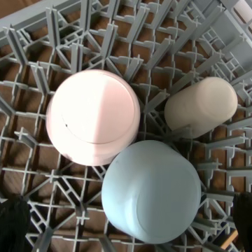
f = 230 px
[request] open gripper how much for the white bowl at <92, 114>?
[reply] The breadth of the white bowl at <92, 114> is about 112 mm.
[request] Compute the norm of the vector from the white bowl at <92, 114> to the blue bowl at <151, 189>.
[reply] distance from the white bowl at <92, 114> to the blue bowl at <151, 189> is roughly 100 mm
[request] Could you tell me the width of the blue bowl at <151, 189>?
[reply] To fit around the blue bowl at <151, 189>, the fingers should spread 113 mm.
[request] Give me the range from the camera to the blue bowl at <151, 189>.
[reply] Relative to the camera, the blue bowl at <151, 189> sits at a depth of 234 mm.
